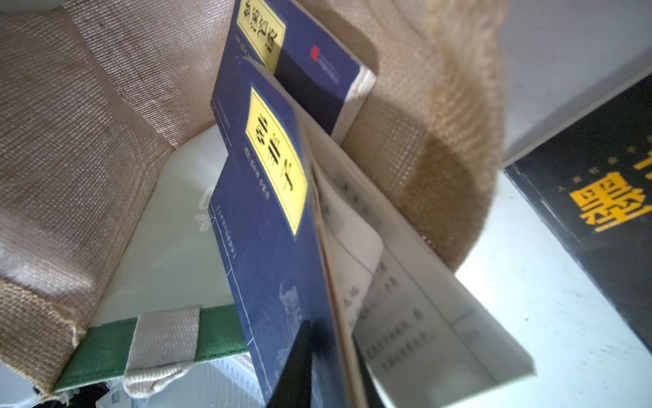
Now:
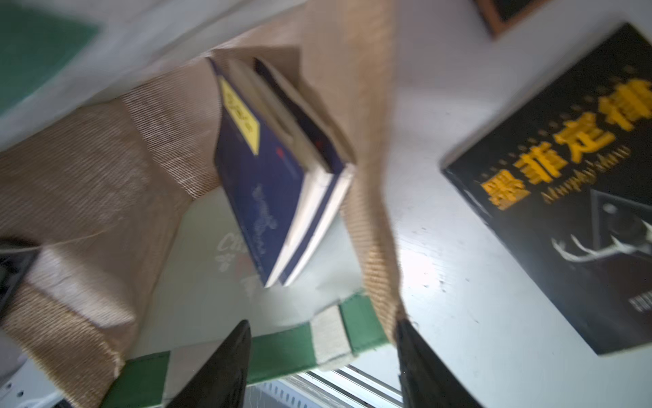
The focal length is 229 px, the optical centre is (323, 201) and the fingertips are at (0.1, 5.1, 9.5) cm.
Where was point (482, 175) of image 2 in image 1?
[573, 180]
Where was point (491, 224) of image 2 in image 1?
[577, 251]
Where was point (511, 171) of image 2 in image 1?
[627, 175]
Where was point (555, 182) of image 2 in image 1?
out of view
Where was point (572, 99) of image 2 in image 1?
out of view
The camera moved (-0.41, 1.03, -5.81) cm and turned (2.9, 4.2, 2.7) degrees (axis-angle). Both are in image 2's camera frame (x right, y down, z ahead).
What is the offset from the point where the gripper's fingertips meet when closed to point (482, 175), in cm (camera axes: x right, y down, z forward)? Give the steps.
Match in image 1: (573, 180)
Lens distortion: small
With the camera's turn undone = (573, 180) rotated by (-2.9, -4.2, -2.7) degrees = (537, 182)
Parallax in x = 537 - 482 = 55 px
Pixels from centre = 537 - 323 = 214 px
Depth = (focal length * move right - pixels from centre * move ahead) / parallax = (229 * (-0.41) - 214 * (-5.81)) / 55 = (-93.89 - (-1243.34)) / 55 = 1149.45 / 55 = 20.9 cm
Right of the camera ~ 14.5 cm
Down from the camera ~ -2.2 cm
From the fingertips = (right, down, depth) - fingertips = (14.5, -2.2, 20.9) - (0.1, 5.1, 9.5) = (14.4, -7.3, 11.4) cm
Would closing now pinch that exact spot? no
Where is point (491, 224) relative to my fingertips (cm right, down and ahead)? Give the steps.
Match in image 1: (577, 251)
Lens distortion: small
With the camera's turn undone = (577, 251) rotated by (-2.9, -4.2, -2.7) degrees = (547, 248)
Parallax in x = 547 - 491 = 56 px
Pixels from centre = 547 - 323 = 224 px
Depth = (focal length * move right - pixels from centre * move ahead) / parallax = (229 * (-0.41) - 224 * (-5.81)) / 56 = (-93.89 - (-1301.44)) / 56 = 1207.55 / 56 = 21.6 cm
Right of the camera ~ 15.9 cm
Down from the camera ~ 2.0 cm
From the fingertips = (right, down, depth) - fingertips = (15.9, 2.0, 21.6) - (0.1, 5.1, 9.5) = (15.8, -3.1, 12.1) cm
Would closing now pinch that exact spot? no
